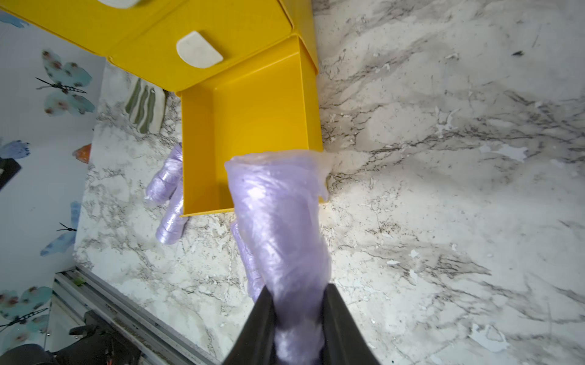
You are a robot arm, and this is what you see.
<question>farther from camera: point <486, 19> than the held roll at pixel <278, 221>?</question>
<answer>yes</answer>
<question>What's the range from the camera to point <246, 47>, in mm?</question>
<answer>210 millimetres</answer>
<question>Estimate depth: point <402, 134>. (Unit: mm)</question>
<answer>222 millimetres</answer>
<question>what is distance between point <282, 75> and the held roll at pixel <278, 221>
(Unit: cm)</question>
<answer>25.9 centimetres</answer>
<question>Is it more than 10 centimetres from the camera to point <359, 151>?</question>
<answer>yes</answer>
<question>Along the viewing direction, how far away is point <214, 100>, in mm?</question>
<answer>334 millimetres</answer>
